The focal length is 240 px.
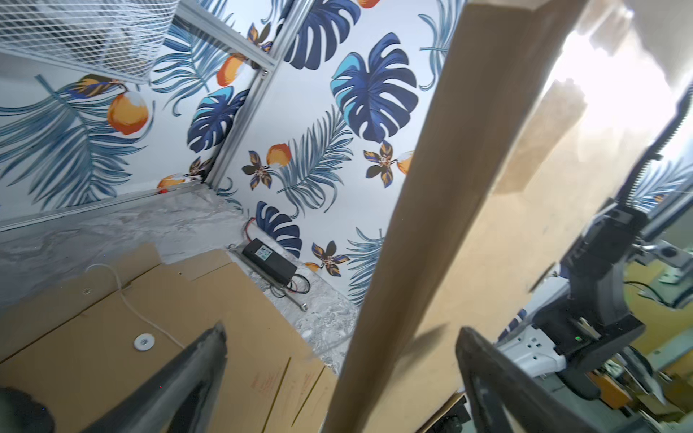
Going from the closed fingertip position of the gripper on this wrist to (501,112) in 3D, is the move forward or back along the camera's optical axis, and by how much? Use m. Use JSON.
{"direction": "back", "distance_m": 0.037}

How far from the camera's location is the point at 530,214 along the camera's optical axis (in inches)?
3.43

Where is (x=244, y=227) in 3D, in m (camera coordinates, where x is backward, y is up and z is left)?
(-0.707, -0.061, 0.281)

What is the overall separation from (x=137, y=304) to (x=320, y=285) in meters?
0.435

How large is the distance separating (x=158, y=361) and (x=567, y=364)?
67.8 centimetres

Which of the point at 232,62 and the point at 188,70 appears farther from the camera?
the point at 232,62

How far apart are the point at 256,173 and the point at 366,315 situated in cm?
77.1

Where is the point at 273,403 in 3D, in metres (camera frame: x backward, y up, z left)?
(-0.397, -0.305, 0.111)

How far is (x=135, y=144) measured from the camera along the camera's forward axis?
0.494 meters

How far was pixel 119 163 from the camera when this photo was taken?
487mm

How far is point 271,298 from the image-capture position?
57.6 cm

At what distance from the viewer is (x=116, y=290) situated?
38.0cm

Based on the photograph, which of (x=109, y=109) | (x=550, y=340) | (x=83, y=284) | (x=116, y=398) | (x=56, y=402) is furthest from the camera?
(x=550, y=340)

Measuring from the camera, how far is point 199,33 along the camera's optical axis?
0.458 meters

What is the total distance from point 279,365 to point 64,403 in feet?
0.910

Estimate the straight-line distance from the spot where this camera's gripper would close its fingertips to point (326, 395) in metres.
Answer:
0.477

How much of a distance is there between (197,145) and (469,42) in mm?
755

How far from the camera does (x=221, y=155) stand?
30.75 inches

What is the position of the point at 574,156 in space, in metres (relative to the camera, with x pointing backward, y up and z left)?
(-0.083, 0.016, -0.080)

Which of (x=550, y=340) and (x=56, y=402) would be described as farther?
(x=550, y=340)

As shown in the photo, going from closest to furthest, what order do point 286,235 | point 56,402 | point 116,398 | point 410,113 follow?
point 56,402 → point 116,398 → point 410,113 → point 286,235

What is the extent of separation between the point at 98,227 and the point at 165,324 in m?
0.222

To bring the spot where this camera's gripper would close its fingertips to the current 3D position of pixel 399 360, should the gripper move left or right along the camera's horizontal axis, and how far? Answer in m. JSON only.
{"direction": "right", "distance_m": 0.020}

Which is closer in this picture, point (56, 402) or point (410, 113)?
point (56, 402)

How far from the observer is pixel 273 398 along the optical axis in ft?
1.328

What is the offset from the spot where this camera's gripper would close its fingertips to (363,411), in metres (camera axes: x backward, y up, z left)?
(-0.002, -0.027, -0.009)

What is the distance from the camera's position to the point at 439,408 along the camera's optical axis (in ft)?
0.664
